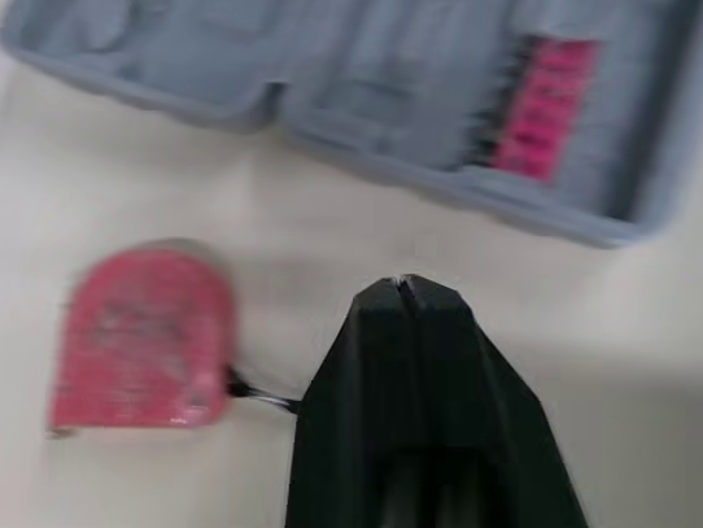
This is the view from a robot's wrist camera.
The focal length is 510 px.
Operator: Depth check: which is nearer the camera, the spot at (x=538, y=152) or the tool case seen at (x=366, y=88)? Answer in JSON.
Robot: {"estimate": "spot at (x=538, y=152)"}
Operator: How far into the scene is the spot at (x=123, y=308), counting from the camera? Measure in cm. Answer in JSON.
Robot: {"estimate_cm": 16.0}
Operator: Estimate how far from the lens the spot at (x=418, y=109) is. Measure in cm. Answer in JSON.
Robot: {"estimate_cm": 16.5}
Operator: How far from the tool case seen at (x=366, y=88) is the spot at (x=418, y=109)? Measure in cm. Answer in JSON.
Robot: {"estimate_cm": 2.0}
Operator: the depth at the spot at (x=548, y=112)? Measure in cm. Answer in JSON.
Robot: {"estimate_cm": 15.0}
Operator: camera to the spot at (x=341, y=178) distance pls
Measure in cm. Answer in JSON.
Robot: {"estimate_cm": 17.1}
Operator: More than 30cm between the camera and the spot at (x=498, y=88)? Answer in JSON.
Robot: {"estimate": false}
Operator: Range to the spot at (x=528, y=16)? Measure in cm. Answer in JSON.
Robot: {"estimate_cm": 16.0}
